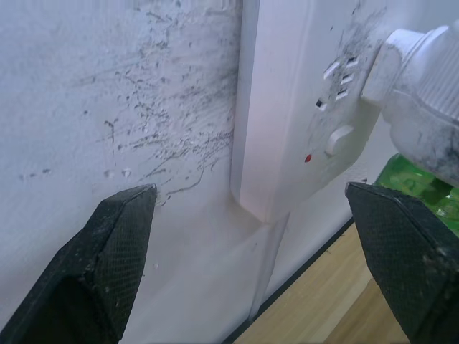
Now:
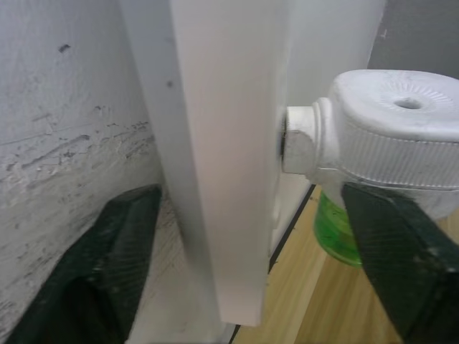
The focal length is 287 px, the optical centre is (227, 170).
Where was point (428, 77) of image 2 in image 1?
out of view
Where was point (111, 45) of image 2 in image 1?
out of view
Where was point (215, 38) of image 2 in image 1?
out of view
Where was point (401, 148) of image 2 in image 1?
out of view
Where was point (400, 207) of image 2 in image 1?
on the gripper
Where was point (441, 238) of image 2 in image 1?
on the gripper
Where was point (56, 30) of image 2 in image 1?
out of view
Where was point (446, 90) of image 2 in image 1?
out of view
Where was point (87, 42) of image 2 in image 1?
out of view
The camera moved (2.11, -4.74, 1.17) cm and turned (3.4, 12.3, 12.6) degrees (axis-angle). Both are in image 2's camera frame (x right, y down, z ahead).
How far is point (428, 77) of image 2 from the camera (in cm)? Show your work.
In image 1: out of view, so can't triangulate
Depth ≈ 10.4 cm
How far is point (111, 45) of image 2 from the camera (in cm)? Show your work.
In image 1: out of view, so can't triangulate
Depth ≈ 6.9 cm
